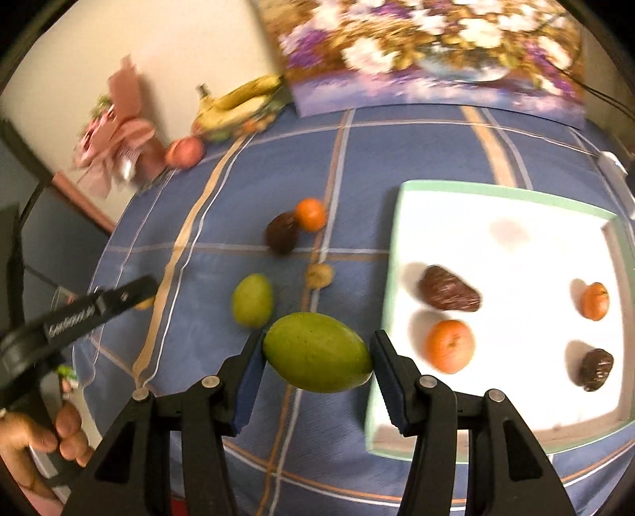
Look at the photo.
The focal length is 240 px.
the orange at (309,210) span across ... 0.028 m
